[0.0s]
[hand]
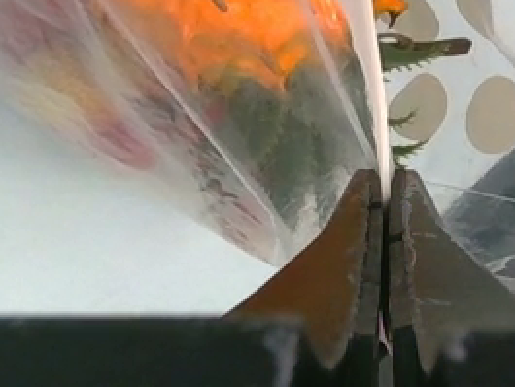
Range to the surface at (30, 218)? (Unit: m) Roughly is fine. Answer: 0.34
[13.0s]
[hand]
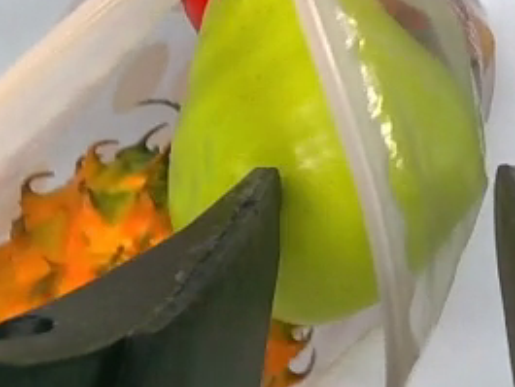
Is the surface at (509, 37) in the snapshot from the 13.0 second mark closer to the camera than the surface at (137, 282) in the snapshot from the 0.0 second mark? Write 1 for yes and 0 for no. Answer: 1
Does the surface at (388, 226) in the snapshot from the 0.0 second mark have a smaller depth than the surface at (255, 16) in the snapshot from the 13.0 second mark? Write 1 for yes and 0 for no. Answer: 1
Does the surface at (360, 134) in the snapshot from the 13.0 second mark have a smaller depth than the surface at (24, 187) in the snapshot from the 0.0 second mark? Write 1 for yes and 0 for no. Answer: 1
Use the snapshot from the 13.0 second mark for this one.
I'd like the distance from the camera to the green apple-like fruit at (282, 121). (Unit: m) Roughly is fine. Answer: 0.15
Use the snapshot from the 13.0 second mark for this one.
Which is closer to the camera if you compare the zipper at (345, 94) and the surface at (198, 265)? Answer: surface at (198, 265)
